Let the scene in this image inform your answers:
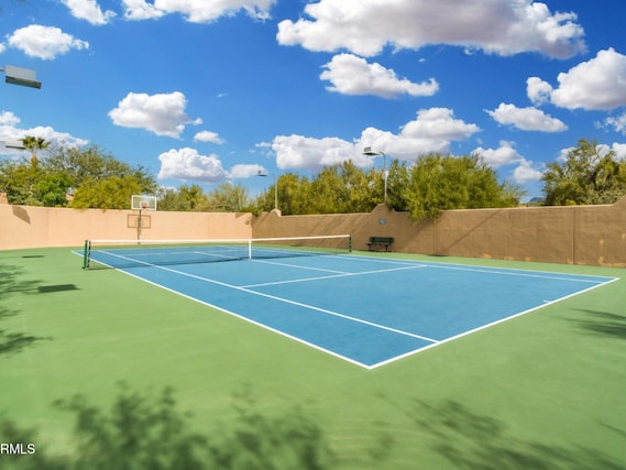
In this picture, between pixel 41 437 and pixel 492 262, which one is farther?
pixel 492 262

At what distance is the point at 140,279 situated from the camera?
40.3 ft

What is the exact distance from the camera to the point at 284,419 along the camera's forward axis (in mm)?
3545

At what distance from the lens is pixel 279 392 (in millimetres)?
4130

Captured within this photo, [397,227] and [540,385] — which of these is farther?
[397,227]

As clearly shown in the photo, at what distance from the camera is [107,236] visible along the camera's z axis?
1224 inches

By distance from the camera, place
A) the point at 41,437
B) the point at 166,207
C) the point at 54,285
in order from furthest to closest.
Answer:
the point at 166,207 > the point at 54,285 > the point at 41,437

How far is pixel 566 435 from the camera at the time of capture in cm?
331

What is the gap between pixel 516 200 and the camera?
30868 mm

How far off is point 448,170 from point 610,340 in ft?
60.6

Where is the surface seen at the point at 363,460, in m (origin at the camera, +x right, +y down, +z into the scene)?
(0.37, 1.64, 2.95)

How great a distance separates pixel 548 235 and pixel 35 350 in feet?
62.9

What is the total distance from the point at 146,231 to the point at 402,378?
3178 centimetres

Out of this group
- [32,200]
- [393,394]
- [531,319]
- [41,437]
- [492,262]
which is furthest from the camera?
[32,200]

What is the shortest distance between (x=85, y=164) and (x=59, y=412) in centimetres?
5847

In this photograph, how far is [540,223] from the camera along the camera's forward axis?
18.5 m

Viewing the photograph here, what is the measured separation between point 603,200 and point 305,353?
35.3 m

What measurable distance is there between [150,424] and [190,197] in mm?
64657

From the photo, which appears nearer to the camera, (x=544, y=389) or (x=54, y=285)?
(x=544, y=389)

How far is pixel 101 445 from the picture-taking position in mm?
3108

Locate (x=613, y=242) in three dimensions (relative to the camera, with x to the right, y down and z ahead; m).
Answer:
(11.99, 0.31, 16.37)

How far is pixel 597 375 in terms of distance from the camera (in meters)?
4.62

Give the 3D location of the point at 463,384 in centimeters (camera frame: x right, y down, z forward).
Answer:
(161, 160, 437)
